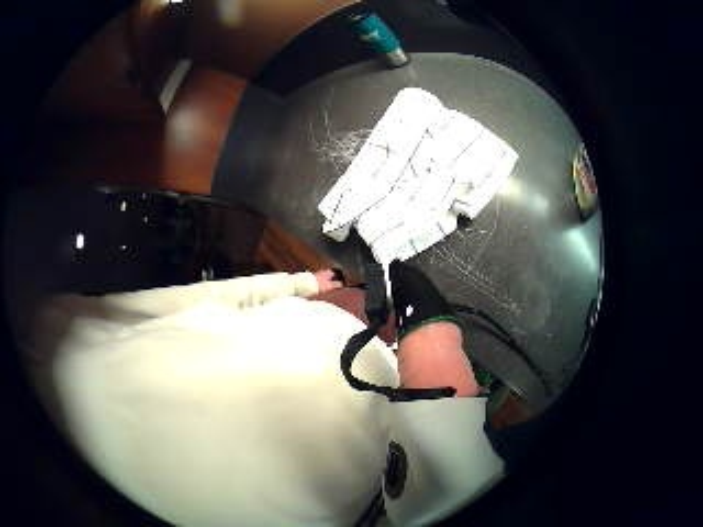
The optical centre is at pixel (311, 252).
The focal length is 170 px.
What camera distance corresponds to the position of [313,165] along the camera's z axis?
48.4 cm

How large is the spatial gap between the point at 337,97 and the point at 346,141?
20.0cm

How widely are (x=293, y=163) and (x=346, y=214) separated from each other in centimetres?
36.7

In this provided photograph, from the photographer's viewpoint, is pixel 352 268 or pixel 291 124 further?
pixel 291 124

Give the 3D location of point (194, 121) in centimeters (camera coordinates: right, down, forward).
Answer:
(-54.3, -60.4, 55.4)

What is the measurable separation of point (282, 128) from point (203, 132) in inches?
15.23

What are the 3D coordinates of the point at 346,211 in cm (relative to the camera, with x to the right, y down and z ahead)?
(6.5, -7.7, 31.7)

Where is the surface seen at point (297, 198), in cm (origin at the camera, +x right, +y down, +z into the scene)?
(-4.6, -17.2, 53.3)

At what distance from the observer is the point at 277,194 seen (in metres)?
0.622

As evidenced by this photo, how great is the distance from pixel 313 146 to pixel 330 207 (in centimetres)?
28.7

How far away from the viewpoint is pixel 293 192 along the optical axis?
55.0cm

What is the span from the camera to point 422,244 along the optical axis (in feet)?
0.825

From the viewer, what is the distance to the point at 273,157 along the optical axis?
0.673 m

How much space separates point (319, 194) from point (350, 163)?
0.120 m

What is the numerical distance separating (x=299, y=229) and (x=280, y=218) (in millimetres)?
126

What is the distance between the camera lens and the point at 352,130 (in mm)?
377

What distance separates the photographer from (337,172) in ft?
1.358

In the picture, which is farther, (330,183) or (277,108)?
(277,108)

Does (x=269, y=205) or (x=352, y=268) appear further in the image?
(x=269, y=205)

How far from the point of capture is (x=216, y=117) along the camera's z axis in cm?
60.7

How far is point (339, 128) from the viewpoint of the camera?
408 millimetres
